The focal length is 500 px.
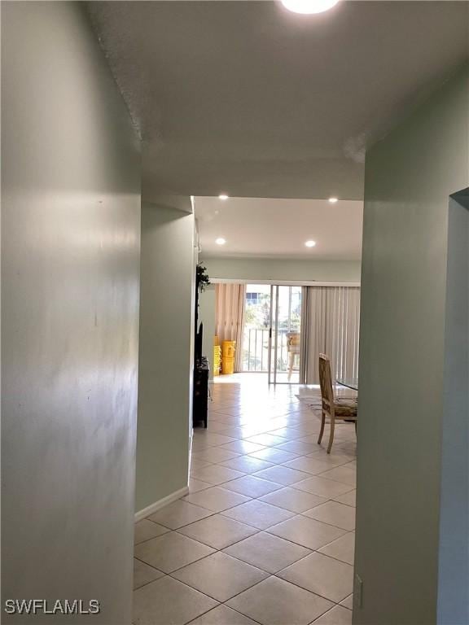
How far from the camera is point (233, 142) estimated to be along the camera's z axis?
7.09ft

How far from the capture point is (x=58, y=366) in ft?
3.39

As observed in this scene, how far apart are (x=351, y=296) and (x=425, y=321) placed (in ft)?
26.0

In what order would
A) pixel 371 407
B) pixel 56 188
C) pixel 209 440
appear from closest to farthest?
pixel 56 188
pixel 371 407
pixel 209 440

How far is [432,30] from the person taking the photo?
1.26 m

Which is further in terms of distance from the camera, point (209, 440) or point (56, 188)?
point (209, 440)

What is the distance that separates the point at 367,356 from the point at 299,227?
13.9ft

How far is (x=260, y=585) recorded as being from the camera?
9.09 feet

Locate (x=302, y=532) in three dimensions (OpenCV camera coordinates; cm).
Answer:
(47, 153, 345)

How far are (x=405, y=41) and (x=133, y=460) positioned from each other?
192cm

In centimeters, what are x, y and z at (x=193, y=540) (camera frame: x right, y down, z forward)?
(-27, 150, 326)

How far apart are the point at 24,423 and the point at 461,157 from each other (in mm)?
1350

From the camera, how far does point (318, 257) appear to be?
362 inches

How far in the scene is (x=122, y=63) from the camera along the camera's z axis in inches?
58.3

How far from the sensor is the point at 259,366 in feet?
37.8

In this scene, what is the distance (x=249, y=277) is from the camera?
9.35 metres

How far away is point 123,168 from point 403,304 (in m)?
1.14

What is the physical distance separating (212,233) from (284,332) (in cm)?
426

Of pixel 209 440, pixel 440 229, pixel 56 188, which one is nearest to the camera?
pixel 56 188

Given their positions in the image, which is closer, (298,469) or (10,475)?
(10,475)

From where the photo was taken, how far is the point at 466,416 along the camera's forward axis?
152 centimetres

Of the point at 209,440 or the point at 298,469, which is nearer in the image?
the point at 298,469

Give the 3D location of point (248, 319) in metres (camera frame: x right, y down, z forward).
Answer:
(0.33, 0.16, 11.44)
